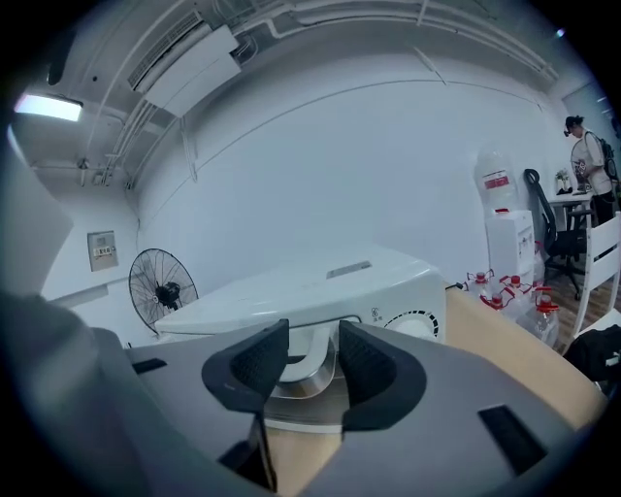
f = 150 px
Operator: For my depth test, please say which of the point at (378,208) and the dial at pixel (416,326) is the farther object.
Robot: Probably the point at (378,208).
Operator: Is the point at (404,177) more than 60 cm from where the picture was taken?
Robot: Yes.
Operator: What's the distance to the point at (208,230) from the camera position? Roughly is fine.
Robot: 121 cm from the camera.
Operator: I wonder if the point at (373,154) is further away from the camera than the point at (216,267).
Robot: No.
Operator: Which is the far one, the point at (424,241) or the point at (185,168)?
Robot: It's the point at (185,168).
